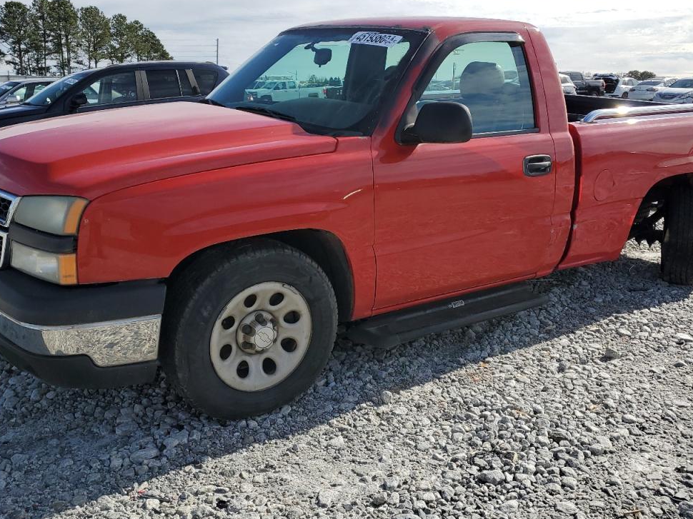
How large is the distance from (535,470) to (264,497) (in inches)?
46.4

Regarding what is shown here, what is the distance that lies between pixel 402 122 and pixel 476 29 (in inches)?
34.9

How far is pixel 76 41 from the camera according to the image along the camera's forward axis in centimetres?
7820

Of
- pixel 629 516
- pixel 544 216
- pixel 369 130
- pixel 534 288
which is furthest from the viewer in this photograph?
pixel 534 288

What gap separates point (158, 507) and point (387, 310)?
62.0 inches

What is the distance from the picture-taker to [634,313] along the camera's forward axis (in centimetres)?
493

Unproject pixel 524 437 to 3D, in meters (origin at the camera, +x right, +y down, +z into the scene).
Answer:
(0.84, 0.84, 3.30)

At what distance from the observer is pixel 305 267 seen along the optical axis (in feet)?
10.7

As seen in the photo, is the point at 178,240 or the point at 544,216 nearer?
the point at 178,240

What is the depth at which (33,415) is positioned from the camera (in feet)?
11.3

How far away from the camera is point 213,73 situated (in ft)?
32.6

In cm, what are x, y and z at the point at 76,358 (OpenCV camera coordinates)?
(-113, 41, 289)

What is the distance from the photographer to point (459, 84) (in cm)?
385

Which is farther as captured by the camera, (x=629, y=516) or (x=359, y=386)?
(x=359, y=386)

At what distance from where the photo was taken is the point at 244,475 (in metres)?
2.98

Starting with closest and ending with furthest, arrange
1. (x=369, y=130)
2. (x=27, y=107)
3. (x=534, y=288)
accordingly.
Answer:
(x=369, y=130) → (x=534, y=288) → (x=27, y=107)

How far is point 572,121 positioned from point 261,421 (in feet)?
11.9

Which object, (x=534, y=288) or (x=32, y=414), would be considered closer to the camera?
(x=32, y=414)

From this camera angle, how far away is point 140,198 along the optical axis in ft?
9.25

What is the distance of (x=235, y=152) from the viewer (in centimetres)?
307

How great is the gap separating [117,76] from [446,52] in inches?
272

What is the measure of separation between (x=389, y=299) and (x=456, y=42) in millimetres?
1473

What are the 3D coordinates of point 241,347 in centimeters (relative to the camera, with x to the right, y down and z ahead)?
(-49, 41, 325)
